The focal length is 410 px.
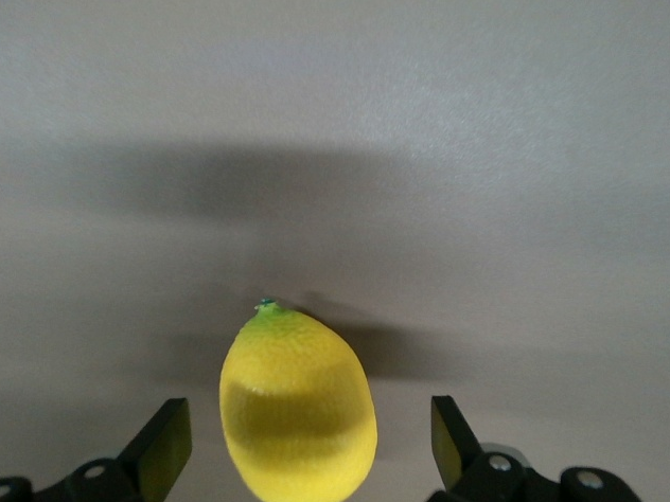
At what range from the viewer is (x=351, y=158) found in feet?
0.589

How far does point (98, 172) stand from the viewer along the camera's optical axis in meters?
0.188

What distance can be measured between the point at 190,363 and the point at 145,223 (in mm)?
74

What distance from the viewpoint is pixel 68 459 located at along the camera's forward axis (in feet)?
0.752

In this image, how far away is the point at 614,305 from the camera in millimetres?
189

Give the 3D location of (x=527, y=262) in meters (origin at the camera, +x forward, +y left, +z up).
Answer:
(0.186, -0.088, -0.005)

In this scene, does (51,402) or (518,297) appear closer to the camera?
(518,297)

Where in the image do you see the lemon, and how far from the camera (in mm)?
(299,412), 152 mm

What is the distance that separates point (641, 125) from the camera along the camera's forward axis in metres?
0.168

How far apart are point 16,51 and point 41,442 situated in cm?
20.0

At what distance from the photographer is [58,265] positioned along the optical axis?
201 mm

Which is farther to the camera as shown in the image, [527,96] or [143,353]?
[143,353]

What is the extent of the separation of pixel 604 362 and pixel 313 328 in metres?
0.143

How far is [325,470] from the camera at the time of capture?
15.2 centimetres

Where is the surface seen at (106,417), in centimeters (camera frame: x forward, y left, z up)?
(22.1, 12.4, -9.1)

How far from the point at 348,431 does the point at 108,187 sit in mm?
151

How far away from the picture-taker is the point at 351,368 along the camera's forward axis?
0.172 metres

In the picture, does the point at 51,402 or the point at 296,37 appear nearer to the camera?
the point at 296,37
